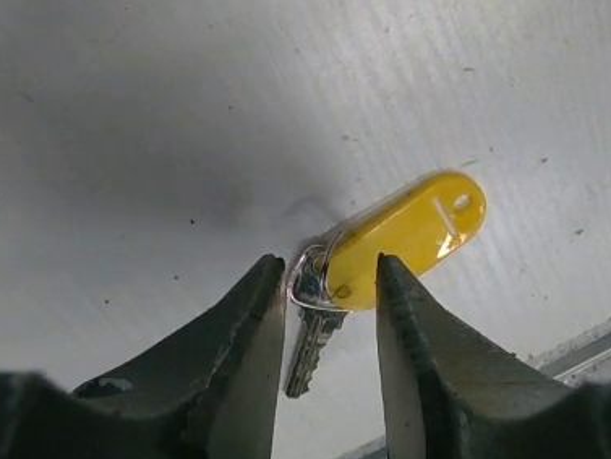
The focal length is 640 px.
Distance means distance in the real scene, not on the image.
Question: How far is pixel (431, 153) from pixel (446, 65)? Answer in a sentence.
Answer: My estimate is 0.9 inches.

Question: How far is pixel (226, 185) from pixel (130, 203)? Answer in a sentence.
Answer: My estimate is 0.9 inches.

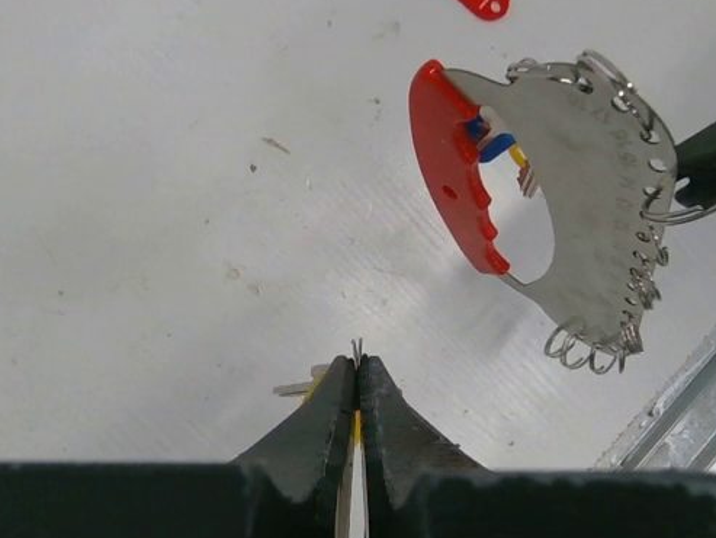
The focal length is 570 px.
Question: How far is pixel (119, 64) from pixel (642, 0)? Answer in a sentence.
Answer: My estimate is 11.1 inches.

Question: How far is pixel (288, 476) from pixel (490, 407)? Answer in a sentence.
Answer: My estimate is 9.2 inches.

